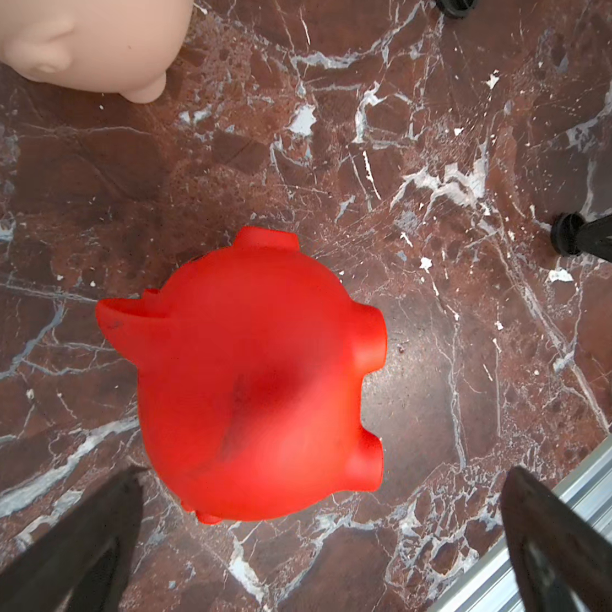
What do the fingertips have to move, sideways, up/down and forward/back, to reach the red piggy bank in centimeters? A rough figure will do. 2 cm left, 0 cm up and 4 cm forward
